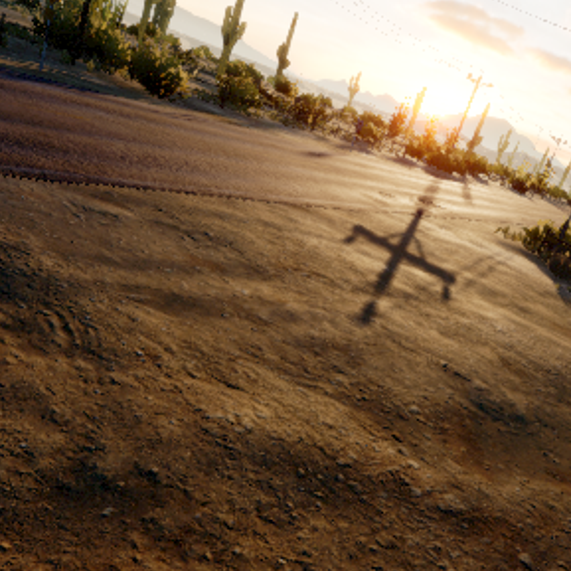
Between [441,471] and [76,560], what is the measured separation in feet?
10.8

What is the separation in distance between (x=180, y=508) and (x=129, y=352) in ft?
6.12

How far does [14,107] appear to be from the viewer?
13.2 metres

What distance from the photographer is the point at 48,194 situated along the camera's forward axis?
8.92 meters

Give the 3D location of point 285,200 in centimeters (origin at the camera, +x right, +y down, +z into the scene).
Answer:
(9, -173, 1390)

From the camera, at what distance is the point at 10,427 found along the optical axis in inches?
163

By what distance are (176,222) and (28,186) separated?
1899 millimetres

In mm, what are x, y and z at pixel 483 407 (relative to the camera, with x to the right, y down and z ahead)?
(2341, 1451, 7097)

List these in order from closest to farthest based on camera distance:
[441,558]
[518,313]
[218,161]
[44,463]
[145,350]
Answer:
[44,463] < [441,558] < [145,350] < [518,313] < [218,161]

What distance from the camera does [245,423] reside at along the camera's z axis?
5019 mm

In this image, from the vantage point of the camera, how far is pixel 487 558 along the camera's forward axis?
449cm

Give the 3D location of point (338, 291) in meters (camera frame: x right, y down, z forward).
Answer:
(0.82, 0.12, 9.29)

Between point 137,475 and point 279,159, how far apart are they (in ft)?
55.7

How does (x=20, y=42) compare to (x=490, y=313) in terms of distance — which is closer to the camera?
(x=490, y=313)

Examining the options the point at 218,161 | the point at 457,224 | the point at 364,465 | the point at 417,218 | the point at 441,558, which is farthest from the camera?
the point at 457,224

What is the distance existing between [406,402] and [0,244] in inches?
169

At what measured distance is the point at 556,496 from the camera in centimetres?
573

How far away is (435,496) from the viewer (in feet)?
16.5

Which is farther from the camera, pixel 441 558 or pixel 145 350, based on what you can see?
pixel 145 350

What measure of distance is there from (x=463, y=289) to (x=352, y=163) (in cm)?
1676

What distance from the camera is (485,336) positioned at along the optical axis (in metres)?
9.65

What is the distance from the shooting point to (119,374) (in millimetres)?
5147
